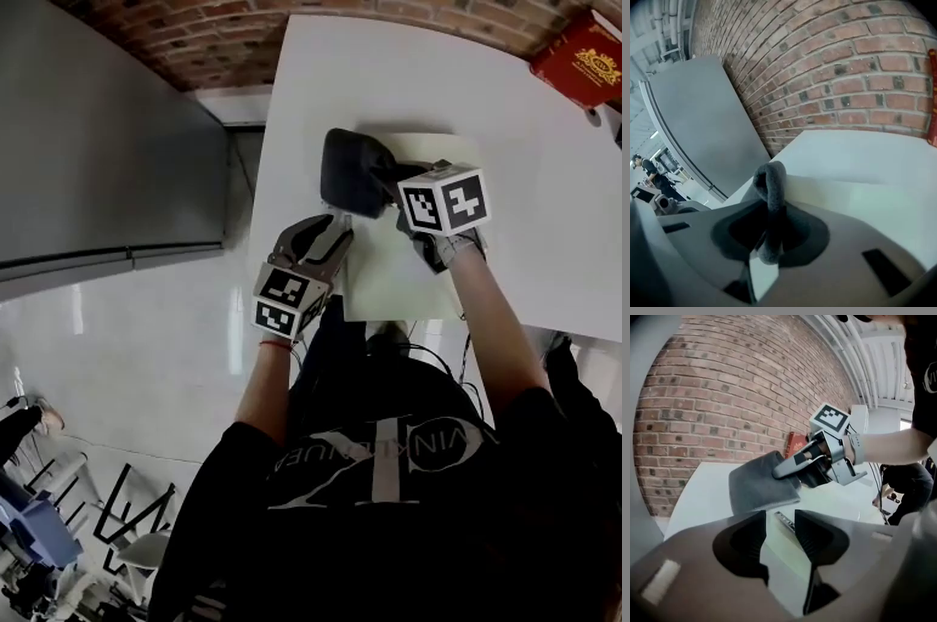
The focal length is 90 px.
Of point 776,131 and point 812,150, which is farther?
point 776,131

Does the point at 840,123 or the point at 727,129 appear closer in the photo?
the point at 840,123

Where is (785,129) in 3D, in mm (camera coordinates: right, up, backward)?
(11, 154, -579)

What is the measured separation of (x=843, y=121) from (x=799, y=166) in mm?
266

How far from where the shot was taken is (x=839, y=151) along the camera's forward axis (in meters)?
0.26

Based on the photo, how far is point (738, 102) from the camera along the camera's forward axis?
0.55m

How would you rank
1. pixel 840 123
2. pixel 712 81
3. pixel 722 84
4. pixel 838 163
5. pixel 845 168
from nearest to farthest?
1. pixel 845 168
2. pixel 838 163
3. pixel 840 123
4. pixel 712 81
5. pixel 722 84

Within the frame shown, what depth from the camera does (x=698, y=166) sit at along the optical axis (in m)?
0.40

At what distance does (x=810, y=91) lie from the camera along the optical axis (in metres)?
0.33

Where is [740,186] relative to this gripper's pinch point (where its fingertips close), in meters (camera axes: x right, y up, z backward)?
(-0.314, -0.199, -0.518)

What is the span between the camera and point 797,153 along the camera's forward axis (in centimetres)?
33.8

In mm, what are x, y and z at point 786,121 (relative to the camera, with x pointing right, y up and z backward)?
(18, 191, -531)

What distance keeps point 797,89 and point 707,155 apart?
0.61 meters

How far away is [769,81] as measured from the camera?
40.4 cm

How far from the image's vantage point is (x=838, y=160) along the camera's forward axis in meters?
0.24

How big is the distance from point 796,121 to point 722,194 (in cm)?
68.2

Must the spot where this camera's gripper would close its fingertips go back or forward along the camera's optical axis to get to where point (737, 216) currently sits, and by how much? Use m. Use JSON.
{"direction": "back", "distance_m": 0.047}

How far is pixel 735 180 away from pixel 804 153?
0.55 m

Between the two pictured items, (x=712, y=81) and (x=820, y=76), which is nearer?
(x=820, y=76)

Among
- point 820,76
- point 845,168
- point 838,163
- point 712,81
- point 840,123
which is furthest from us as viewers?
point 712,81

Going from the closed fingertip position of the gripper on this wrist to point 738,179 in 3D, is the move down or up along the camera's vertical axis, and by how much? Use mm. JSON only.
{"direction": "down", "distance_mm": 143}

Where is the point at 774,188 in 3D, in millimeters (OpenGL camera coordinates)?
(-9, -36, -89)

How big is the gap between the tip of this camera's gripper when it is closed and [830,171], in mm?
181

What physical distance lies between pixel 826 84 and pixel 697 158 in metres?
0.74

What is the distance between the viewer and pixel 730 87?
0.48m

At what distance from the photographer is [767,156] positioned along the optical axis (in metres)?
0.80

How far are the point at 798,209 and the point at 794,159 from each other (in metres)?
0.24
